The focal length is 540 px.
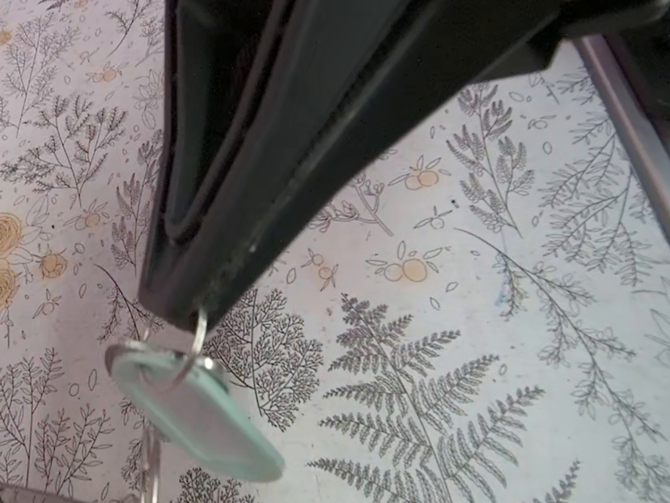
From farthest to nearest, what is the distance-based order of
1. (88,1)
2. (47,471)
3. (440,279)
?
1. (88,1)
2. (440,279)
3. (47,471)

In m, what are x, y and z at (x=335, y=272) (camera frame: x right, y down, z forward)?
(-0.003, 0.011, 0.307)

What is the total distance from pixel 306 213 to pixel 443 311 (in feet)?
0.698

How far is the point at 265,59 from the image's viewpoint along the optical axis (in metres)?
0.087

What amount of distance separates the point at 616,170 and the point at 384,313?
13.9 centimetres

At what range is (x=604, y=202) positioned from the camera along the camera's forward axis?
1.084ft

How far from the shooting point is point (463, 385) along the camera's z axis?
0.911 ft

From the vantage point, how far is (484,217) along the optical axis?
32.6 centimetres

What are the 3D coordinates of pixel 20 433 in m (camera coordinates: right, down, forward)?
(-0.164, 0.092, 0.254)

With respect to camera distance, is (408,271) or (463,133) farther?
(463,133)

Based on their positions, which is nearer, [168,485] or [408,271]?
[168,485]

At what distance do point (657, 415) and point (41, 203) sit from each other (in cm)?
33.9

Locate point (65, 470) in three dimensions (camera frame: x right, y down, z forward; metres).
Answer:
(-0.133, 0.104, 0.247)

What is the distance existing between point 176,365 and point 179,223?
0.024 meters

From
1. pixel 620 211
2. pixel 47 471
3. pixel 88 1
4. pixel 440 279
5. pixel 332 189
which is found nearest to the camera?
pixel 332 189

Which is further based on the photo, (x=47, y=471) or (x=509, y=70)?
(x=47, y=471)

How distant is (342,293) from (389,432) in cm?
6.8

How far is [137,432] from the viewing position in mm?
258

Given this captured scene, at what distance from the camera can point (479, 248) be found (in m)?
0.316

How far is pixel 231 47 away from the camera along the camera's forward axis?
11.8 centimetres

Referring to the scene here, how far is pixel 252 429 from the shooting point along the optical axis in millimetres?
111

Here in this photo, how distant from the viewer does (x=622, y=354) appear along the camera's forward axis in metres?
0.289

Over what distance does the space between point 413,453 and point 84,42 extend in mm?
389
